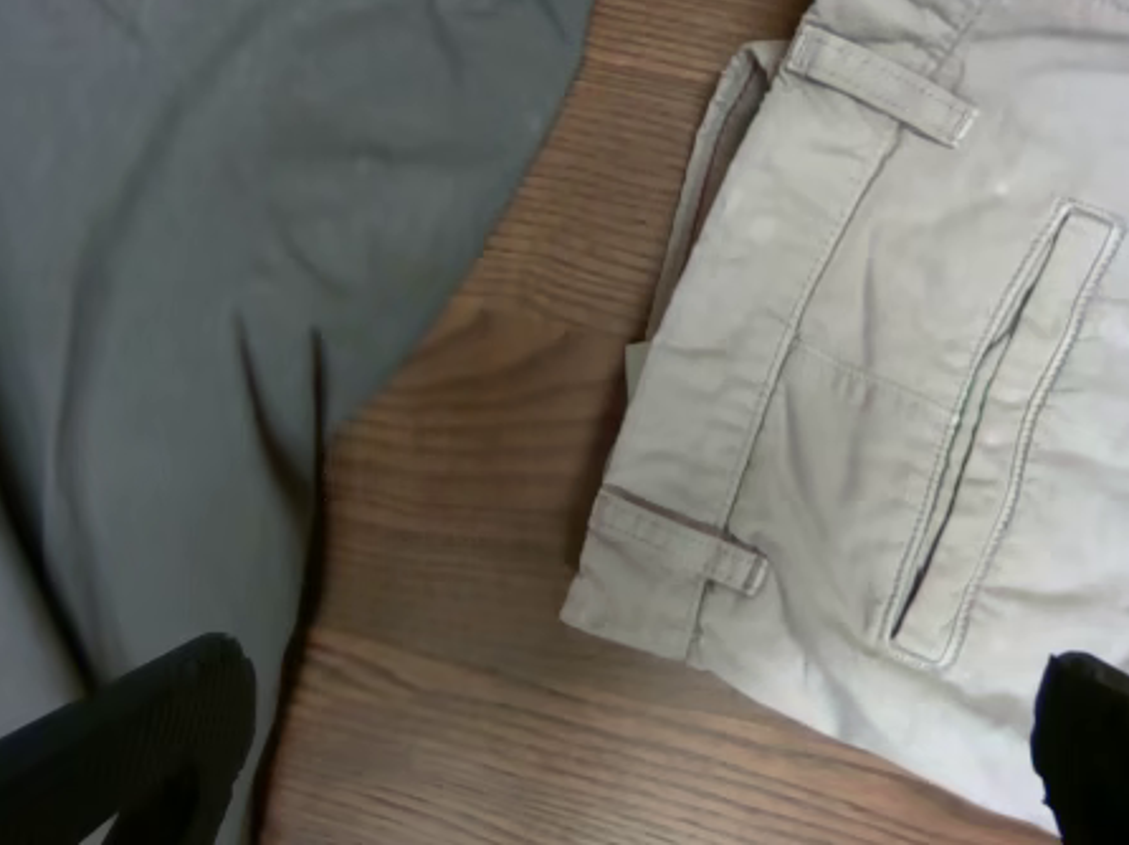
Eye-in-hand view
Q: Can I get the width of the welt back pocket, in inches? Leave out the unit.
A: 1.1
Q: Next: overall length of the welt back pocket. Give it in inches. Leave out the unit.
A: 6.2
